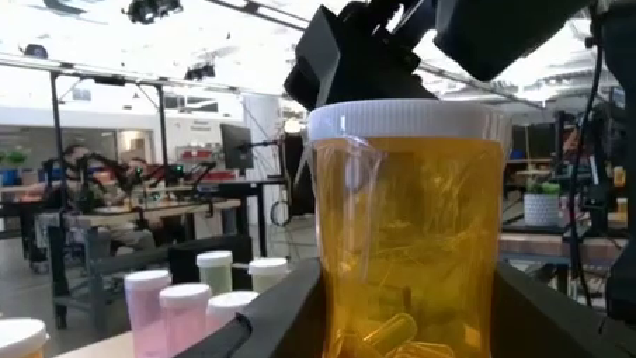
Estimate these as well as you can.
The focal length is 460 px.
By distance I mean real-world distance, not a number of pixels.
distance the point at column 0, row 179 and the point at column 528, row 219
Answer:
I'd say 14 feet.
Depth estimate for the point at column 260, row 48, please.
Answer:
Maybe 17 feet.
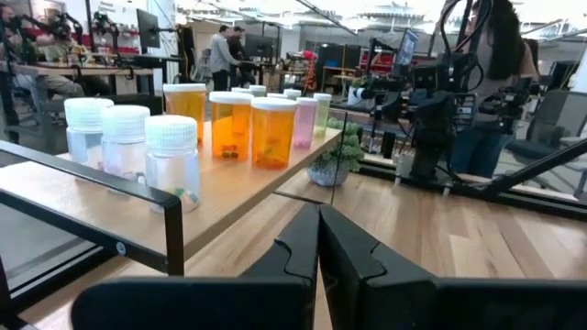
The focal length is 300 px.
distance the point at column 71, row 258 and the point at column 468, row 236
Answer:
I'd say 2 feet.
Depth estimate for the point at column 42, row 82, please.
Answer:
Maybe 9 feet.
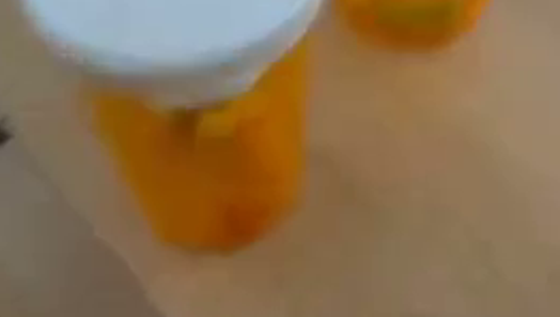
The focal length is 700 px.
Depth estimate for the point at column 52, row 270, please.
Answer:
Maybe 1 foot.
